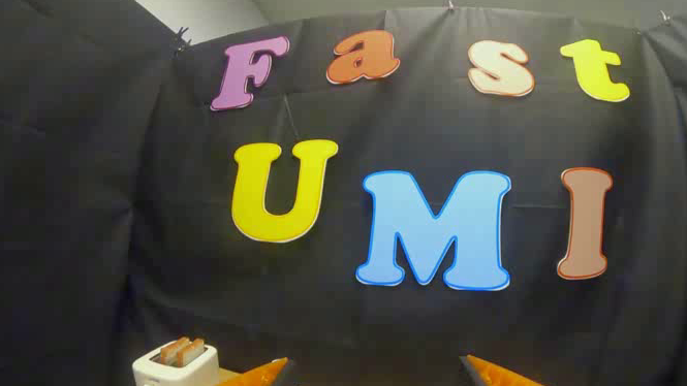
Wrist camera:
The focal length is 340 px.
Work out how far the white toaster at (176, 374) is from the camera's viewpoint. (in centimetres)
48.7 centimetres.
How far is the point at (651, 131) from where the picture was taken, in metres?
0.613 metres.
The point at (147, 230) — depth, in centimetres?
107.2 centimetres.
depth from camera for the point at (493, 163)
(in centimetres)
74.2 centimetres.
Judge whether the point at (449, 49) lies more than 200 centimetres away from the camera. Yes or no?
No.
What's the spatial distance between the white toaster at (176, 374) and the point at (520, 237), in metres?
0.789 metres.
